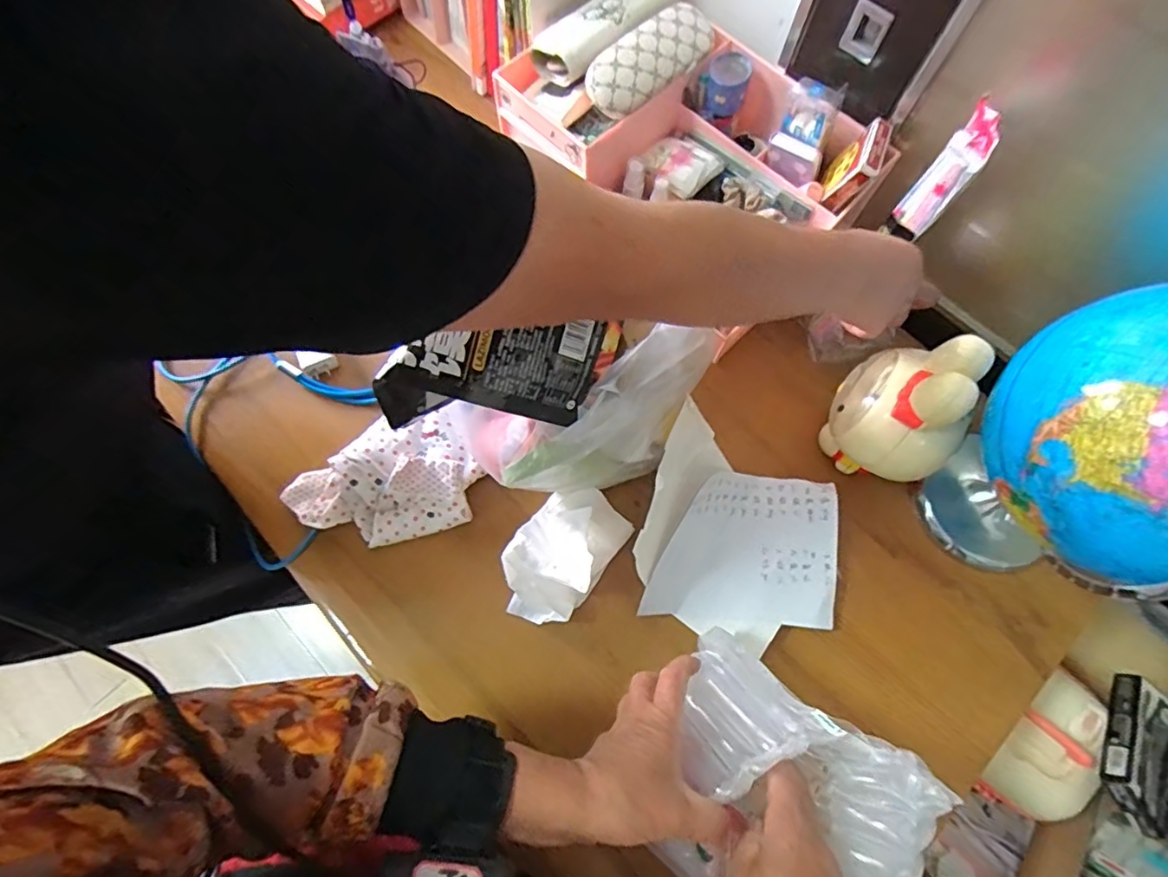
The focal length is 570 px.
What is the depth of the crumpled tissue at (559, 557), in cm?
56.6
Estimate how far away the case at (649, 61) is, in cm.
58.9
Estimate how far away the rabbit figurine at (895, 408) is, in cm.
53.8
